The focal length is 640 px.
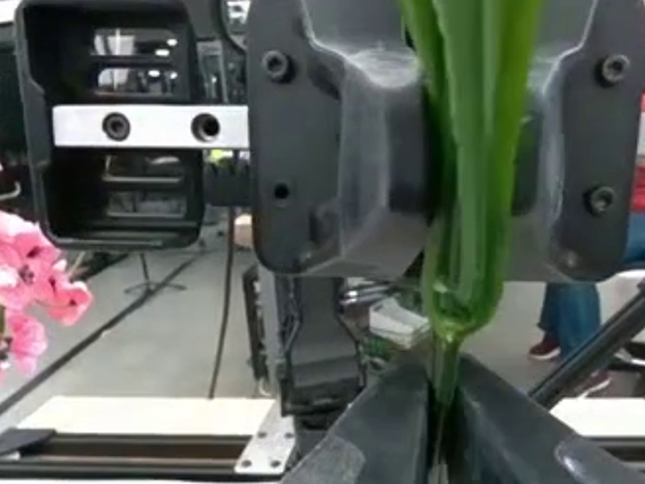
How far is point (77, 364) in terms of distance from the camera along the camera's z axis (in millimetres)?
3197

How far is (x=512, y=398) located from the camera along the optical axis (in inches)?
3.28

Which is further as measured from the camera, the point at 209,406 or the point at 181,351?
the point at 181,351

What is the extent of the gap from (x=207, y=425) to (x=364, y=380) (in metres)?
0.255

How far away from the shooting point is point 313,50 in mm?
116

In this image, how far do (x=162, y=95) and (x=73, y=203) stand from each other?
0.033 m

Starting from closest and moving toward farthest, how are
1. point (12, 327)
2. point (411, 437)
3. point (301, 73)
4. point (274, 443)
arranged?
point (411, 437), point (301, 73), point (12, 327), point (274, 443)

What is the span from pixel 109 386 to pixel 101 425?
2.320m

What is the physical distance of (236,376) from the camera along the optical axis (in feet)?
9.498

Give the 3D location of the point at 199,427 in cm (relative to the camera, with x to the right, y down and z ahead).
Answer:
(-14.1, 21.6, 74.3)

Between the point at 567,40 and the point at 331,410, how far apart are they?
0.536 metres

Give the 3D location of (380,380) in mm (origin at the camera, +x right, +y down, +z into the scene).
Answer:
(9, 20, 92)

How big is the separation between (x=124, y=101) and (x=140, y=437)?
64.8cm

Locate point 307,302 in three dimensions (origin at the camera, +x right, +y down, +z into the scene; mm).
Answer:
(-12, 53, 560)

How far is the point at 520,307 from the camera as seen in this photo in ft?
10.752

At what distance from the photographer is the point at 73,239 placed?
0.153 meters

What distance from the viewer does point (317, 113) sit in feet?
0.395

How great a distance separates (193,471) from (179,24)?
23.07 inches

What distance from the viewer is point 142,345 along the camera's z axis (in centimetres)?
337.8

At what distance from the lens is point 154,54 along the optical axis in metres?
0.148

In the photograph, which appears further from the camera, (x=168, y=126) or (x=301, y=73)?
(x=168, y=126)

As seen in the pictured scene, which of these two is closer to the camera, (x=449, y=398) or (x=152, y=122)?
(x=449, y=398)

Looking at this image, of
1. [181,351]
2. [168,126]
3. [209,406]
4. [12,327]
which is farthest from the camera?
[181,351]
